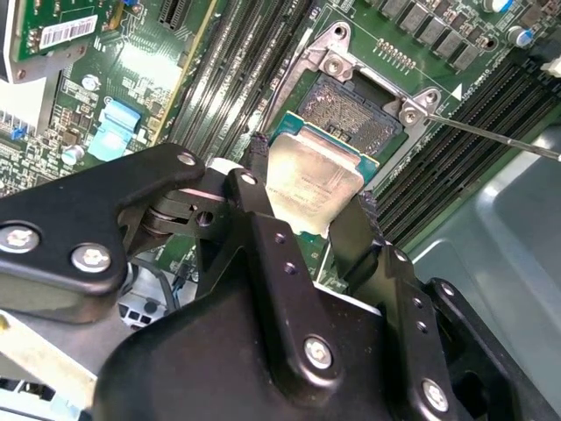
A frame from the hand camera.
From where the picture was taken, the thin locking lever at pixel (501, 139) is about 5 inches away.
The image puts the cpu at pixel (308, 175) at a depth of 6 inches.
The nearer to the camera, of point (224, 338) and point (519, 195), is point (224, 338).
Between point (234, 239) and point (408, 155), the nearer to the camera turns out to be point (234, 239).
